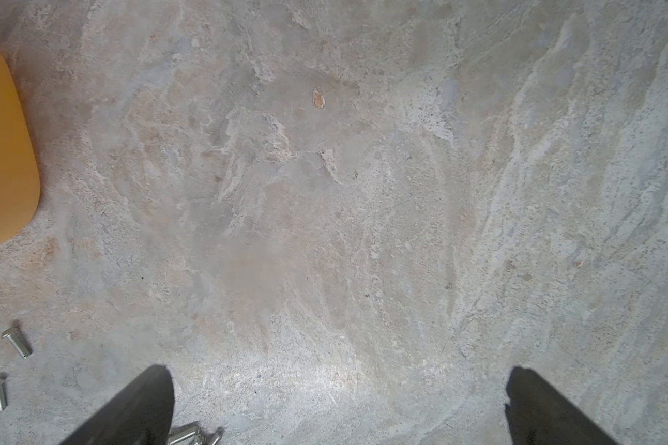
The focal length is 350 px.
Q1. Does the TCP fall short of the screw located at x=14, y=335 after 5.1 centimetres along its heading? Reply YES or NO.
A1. YES.

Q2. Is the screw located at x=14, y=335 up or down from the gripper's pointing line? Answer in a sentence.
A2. Move the gripper down.

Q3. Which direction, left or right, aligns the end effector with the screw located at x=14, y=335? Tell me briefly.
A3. Left, no doubt.

